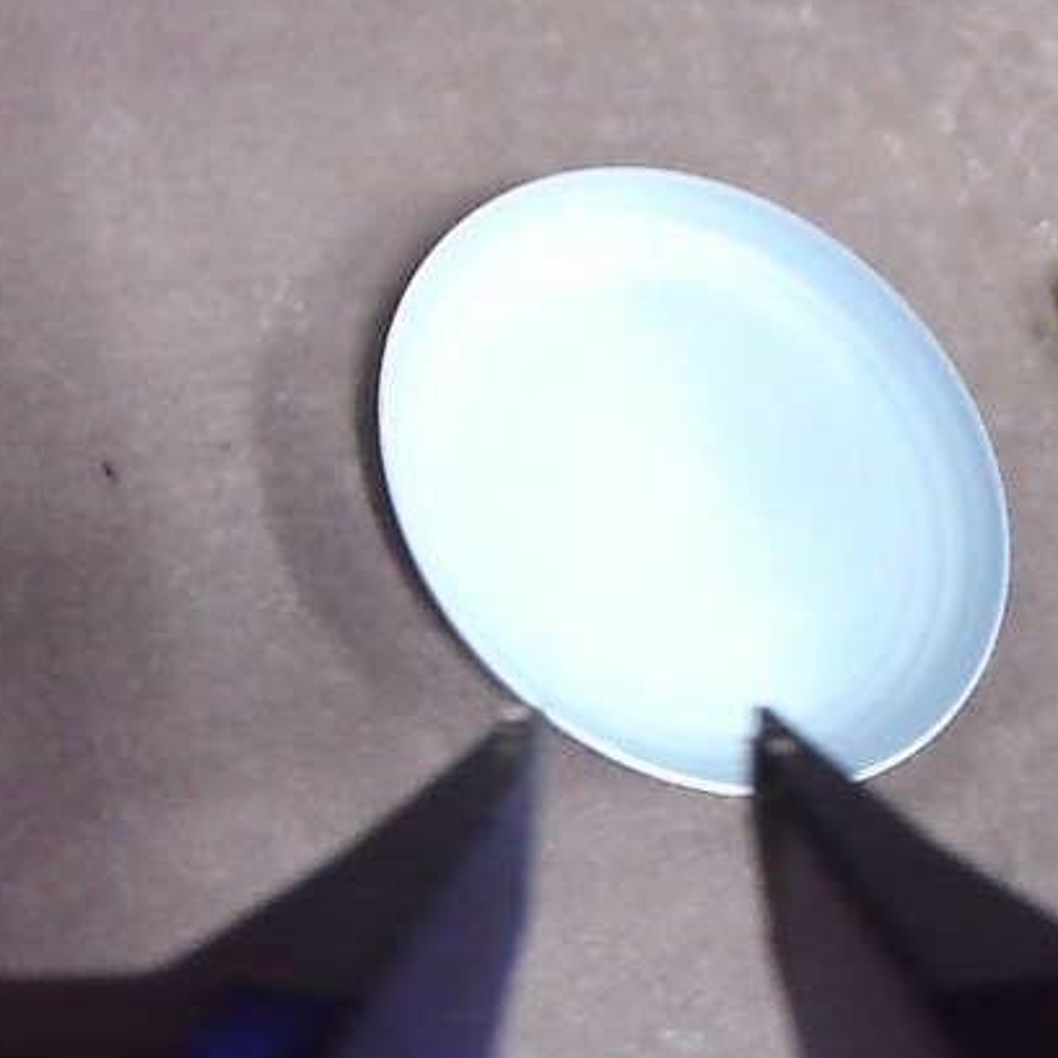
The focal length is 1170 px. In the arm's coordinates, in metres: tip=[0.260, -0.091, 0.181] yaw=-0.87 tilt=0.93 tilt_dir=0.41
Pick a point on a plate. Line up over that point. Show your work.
Plate: pixel (691, 470)
Spot straight below the gripper: (374, 975)
Offset right in the picture ~ 0.080 m
Offset up in the picture ~ 0.150 m
Picture right, in the arm's axes = (cos(yaw), sin(yaw)) = (cos(-0.87), sin(-0.87)) = (0.645, -0.764)
Picture up, in the arm's axes = (-sin(yaw), cos(yaw)) = (0.764, 0.645)
Move = offset right * picture right + offset up * picture up = 0.080 * (0.645, -0.764) + 0.150 * (0.764, 0.645) = (0.166, 0.036) m
Target = tip + move = (0.260, -0.091) + (0.166, 0.036) = (0.426, -0.055) m
Distance to move = sqrt(0.166**2 + 0.036**2) = 0.170 m
Lined up to begin with (within 0.02 m)? 0.170 >= 0.02, so no
